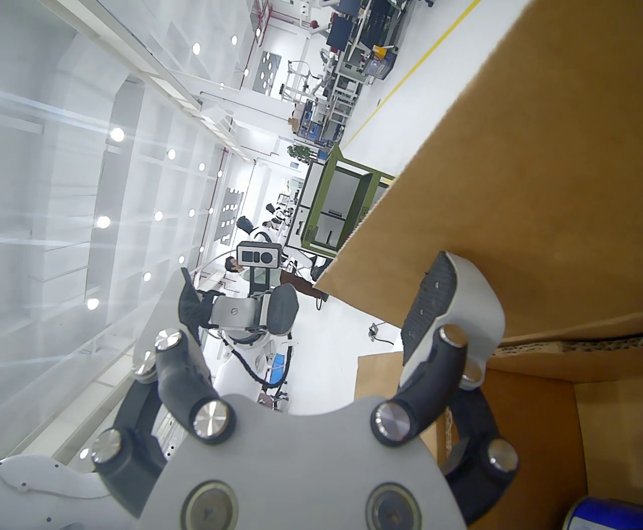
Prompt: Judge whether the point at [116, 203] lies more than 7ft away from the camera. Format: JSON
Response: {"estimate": true}

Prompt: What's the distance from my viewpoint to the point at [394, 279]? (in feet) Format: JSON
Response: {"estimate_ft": 0.5}

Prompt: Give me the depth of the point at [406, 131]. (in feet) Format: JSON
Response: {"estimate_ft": 7.9}

